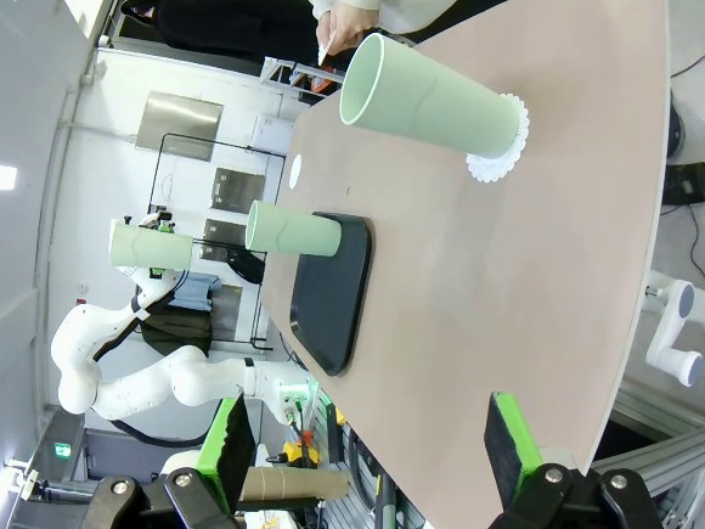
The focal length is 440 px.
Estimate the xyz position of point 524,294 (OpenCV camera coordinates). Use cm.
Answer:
(15.1, 2.6, 36.7)

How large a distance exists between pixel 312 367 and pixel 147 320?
388.1 cm

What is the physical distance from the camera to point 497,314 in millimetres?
394

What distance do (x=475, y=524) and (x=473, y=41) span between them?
545mm

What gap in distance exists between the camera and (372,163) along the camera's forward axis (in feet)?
2.349

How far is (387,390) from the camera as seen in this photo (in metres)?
0.554

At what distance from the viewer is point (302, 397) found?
1180mm

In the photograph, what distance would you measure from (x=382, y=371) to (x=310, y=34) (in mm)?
2235

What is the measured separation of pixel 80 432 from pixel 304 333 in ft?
15.803

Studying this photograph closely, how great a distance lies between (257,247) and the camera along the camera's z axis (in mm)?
741

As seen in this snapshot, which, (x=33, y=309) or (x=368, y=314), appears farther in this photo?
(x=33, y=309)

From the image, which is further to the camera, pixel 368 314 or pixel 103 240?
pixel 103 240

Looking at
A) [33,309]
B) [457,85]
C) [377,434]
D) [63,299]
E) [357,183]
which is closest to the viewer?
[457,85]

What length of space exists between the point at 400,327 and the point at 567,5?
16.60 inches

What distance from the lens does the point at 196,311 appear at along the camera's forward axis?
14.345ft

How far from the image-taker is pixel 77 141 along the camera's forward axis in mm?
3785

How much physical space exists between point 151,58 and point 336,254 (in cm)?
434.0

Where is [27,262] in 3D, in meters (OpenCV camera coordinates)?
(-3.018, -0.061, 3.321)

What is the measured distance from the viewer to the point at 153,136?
406.8 centimetres

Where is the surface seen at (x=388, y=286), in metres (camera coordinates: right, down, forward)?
(0.049, 0.030, 0.601)

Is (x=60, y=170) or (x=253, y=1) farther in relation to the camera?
(x=60, y=170)

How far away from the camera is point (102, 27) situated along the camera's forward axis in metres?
3.665

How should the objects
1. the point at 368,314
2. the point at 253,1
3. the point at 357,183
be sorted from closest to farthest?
the point at 368,314 < the point at 357,183 < the point at 253,1
